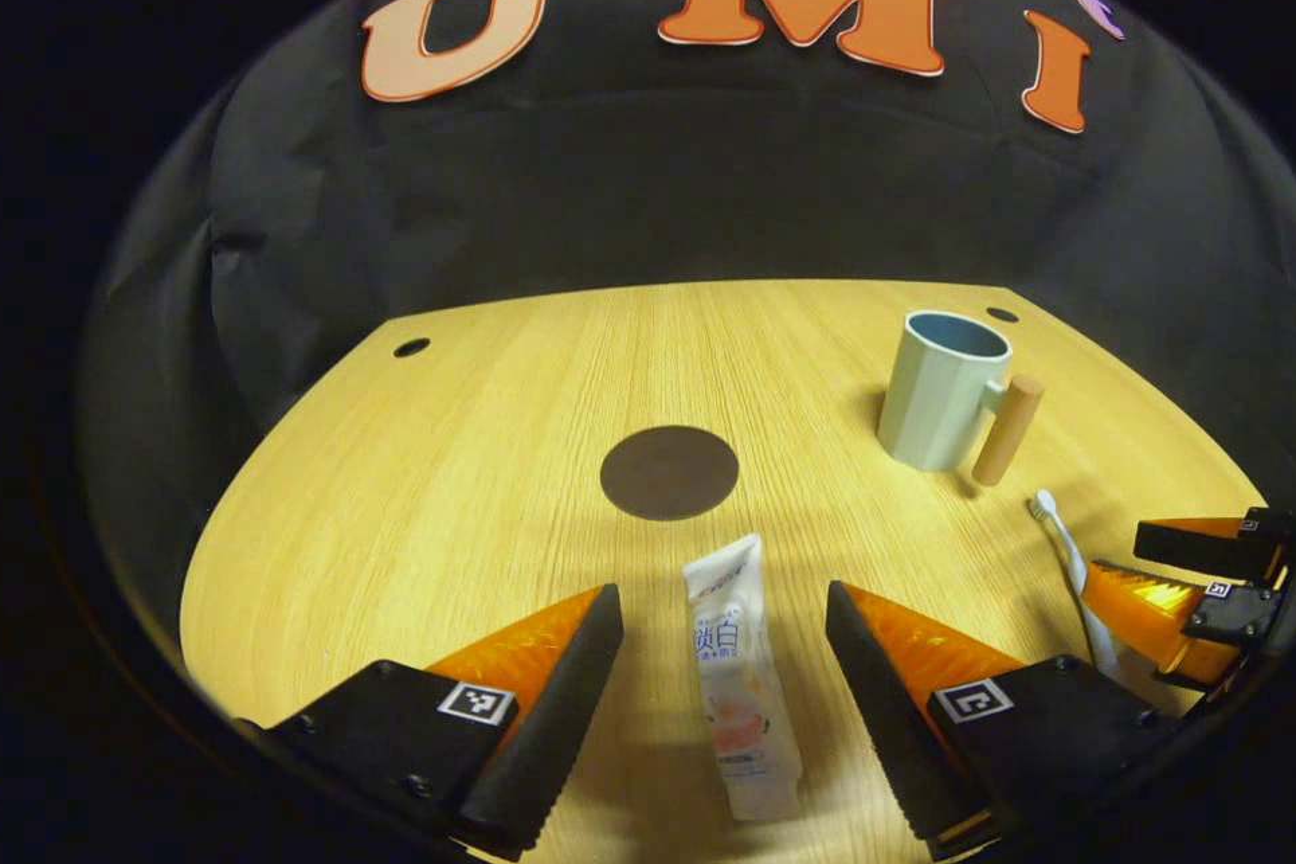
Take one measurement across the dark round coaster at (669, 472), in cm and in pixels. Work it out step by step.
True size ≈ 8.1 cm
Edges: (600, 472), (737, 472)
Size in pixels = 737 − 600 = 137 px
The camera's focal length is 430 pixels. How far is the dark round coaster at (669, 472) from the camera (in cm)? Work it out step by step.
Distance from the camera = focal length × true size / size in pixels = 430 × 8.1 / 137 = 25.4 cm
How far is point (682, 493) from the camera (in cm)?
23.3
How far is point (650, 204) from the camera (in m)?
0.483
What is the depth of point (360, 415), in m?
0.297
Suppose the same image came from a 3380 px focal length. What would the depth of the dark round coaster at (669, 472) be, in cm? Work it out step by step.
Distance from the camera = focal length × true size / size in pixels = 3380 × 8.1 / 137 = 199.8 cm
